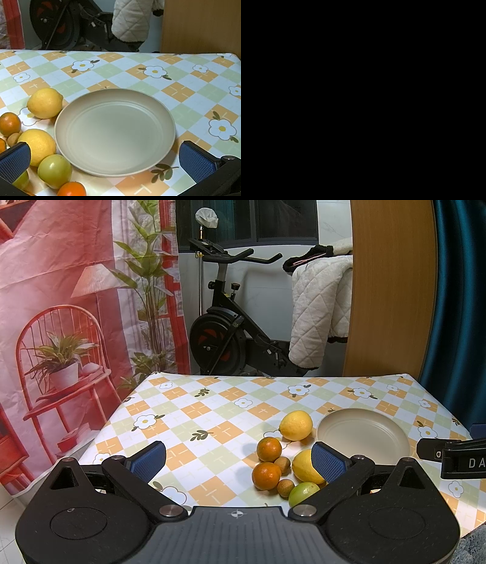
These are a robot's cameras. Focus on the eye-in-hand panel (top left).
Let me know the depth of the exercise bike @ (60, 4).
Approx. 124.9 centimeters.
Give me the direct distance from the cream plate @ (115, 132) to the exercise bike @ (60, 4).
Approx. 111.6 centimeters.
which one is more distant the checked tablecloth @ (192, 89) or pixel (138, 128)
The checked tablecloth @ (192, 89).
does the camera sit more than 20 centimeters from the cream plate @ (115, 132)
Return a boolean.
True
